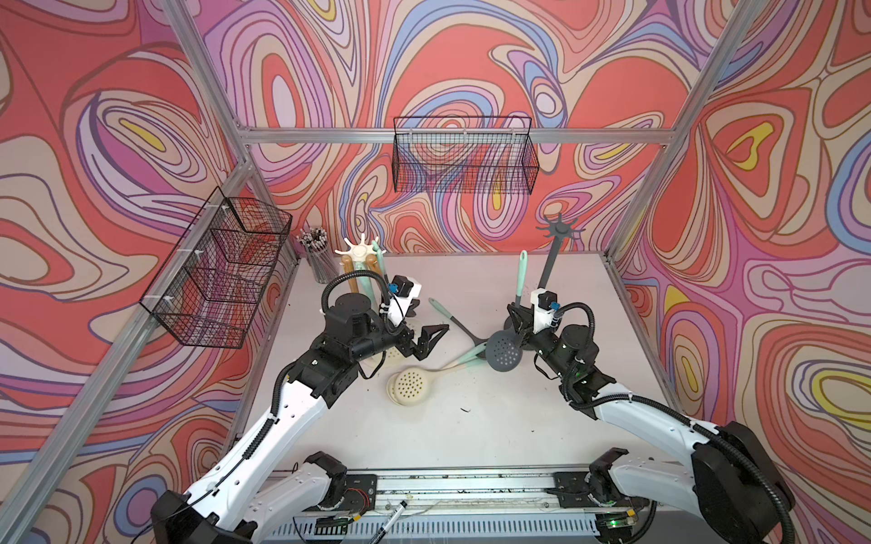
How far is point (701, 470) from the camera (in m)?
0.423
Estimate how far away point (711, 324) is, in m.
0.809
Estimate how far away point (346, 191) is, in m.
1.066
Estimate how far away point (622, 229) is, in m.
1.166
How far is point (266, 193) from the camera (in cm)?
102.9
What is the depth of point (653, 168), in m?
0.987
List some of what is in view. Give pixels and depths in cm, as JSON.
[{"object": "cream skimmer wooden handle", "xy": [371, 261], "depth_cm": 65.0}, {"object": "grey skimmer mint handle", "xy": [379, 254], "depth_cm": 67.5}, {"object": "cream utensil rack stand", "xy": [360, 251], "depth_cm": 67.7}]
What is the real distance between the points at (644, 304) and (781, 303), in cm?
44.0
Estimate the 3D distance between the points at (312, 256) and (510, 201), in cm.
66.3
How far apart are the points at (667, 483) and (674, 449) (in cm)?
9.5
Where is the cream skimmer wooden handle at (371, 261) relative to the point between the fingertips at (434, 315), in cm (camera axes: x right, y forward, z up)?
-12.2, -3.8, 10.9
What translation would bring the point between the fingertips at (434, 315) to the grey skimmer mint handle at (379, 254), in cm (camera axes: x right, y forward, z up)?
-11.0, -1.4, 12.5
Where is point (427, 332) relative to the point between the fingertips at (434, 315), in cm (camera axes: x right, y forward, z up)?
-1.1, -10.0, -2.3
